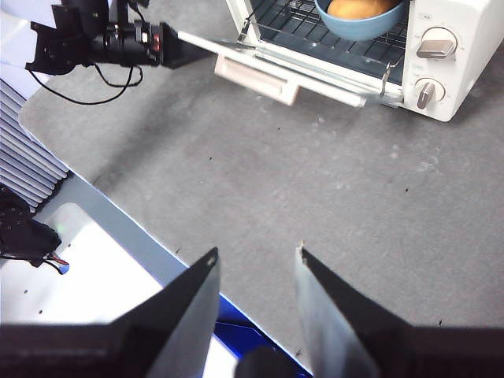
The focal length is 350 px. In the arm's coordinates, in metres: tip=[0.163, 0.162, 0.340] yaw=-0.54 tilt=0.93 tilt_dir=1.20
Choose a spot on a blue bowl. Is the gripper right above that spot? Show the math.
Blue bowl: at (365, 29)
Spot straight below the gripper: (316, 355)
Gap right in the image: about 0.092 m
Gap up in the image: about 0.336 m
Image right, in the arm's axes = (cos(yaw), sin(yaw)) = (cos(-0.54), sin(-0.54)) = (0.858, -0.514)
Image up, in the arm's axes = (-sin(yaw), cos(yaw)) = (0.514, 0.858)
Move = gap right * image right + gap up * image up = 0.092 * (0.858, -0.514) + 0.336 * (0.514, 0.858) = (0.252, 0.241) m
Target = tip + move = (0.163, 0.162) + (0.252, 0.241) = (0.415, 0.403) m
Length of the move = sqrt(0.252^2 + 0.241^2) = 0.349 m
Lined up (within 0.02 m)? 0.349 >= 0.02, so no
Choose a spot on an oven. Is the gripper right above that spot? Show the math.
Oven: at (422, 67)
Spot straight below the gripper: (316, 355)
Gap right in the image: about 0.152 m
Gap up in the image: about 0.289 m
Image right, in the arm's axes = (cos(yaw), sin(yaw)) = (cos(-0.54), sin(-0.54)) = (0.858, -0.514)
Image up, in the arm's axes = (-sin(yaw), cos(yaw)) = (0.514, 0.858)
Move = gap right * image right + gap up * image up = 0.152 * (0.858, -0.514) + 0.289 * (0.514, 0.858) = (0.279, 0.170) m
Target = tip + move = (0.163, 0.162) + (0.279, 0.170) = (0.442, 0.332) m
Length of the move = sqrt(0.279^2 + 0.170^2) = 0.327 m
Lined up (within 0.02 m)? 0.327 >= 0.02, so no
